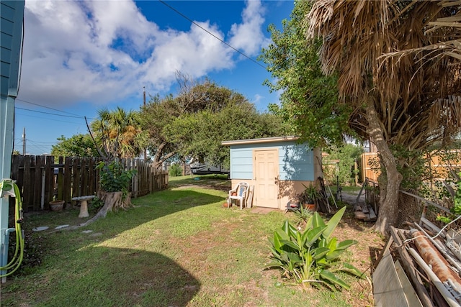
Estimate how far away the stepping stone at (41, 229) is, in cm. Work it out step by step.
Edge pixels: (32, 230), (49, 227)
Physical size: about 36.3 cm
Size in pixels = sqrt((49 - 32)^2 + (230 - 227)^2) = 17 px
Focal length: about 200 px
Distance from the camera = focal length * physical size / size in pixels = 200 * 36.3 / 17 = 427.1 cm
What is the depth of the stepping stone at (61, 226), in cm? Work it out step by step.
Edge pixels: (54, 228), (69, 224)
Physical size: about 34.3 cm
Size in pixels = sqrt((69 - 54)^2 + (228 - 224)^2) = 16 px
Distance from the camera = focal length * physical size / size in pixels = 200 * 34.3 / 16 = 428.7 cm
